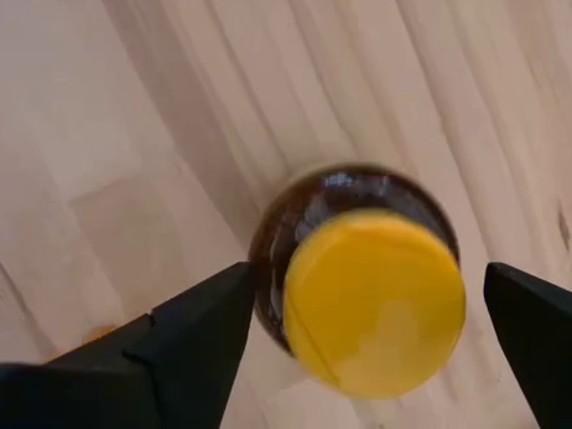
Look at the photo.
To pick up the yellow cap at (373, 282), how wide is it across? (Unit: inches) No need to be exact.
2 in

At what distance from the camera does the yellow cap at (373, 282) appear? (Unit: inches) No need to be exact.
4 in

